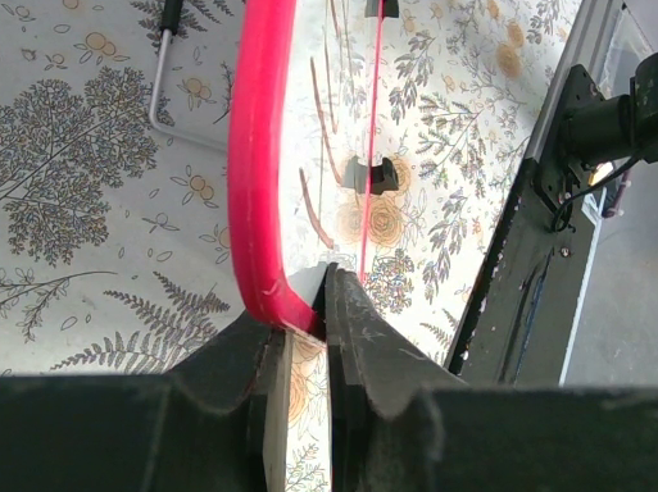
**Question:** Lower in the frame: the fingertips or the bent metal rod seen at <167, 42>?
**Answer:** The fingertips

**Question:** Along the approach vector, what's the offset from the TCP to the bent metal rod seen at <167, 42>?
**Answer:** Approx. 20.7 cm

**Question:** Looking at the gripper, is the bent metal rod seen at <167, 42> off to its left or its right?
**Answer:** Left

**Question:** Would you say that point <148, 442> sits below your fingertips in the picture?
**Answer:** Yes

